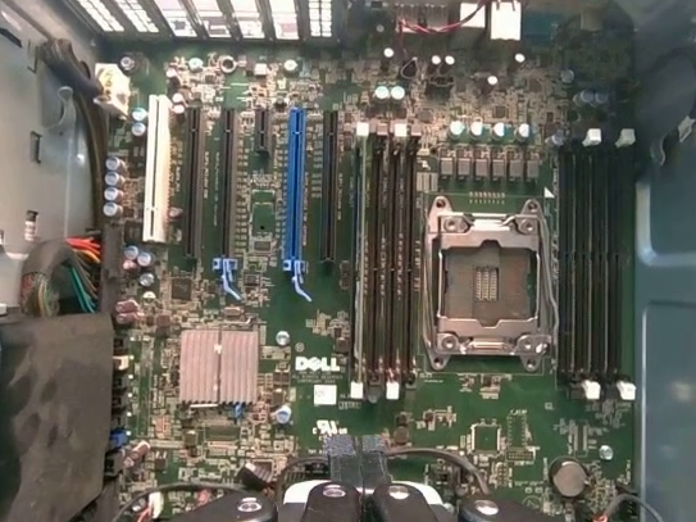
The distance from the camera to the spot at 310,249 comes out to 31cm.
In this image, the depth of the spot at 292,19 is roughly 28cm.
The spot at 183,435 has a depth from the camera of 30cm.
